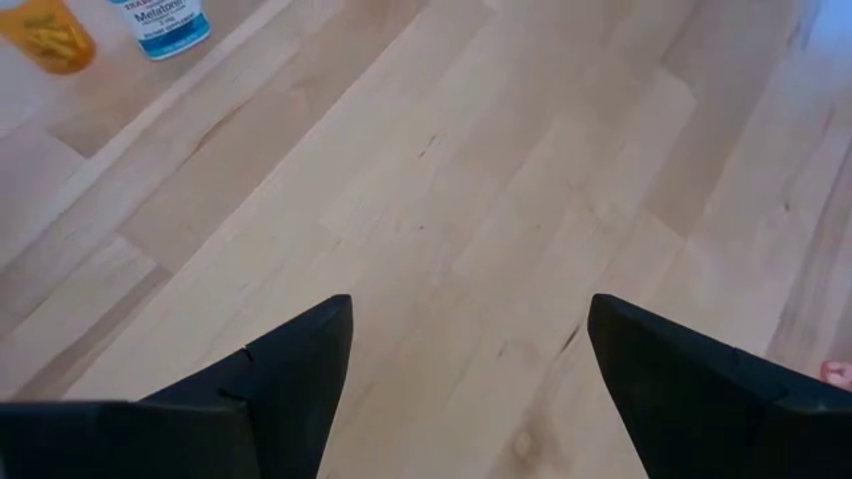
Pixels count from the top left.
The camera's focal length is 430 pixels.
[request] If a tool must reach the white bottle at (169, 25) from the side facing the orange bottle at (40, 25), is that right or left, from the camera's view?
[reply] left
[request] For an arm entering from the right edge of the camera's view, which of the white bottle at (169, 25) or the orange bottle at (40, 25) is first in line?
[reply] the white bottle
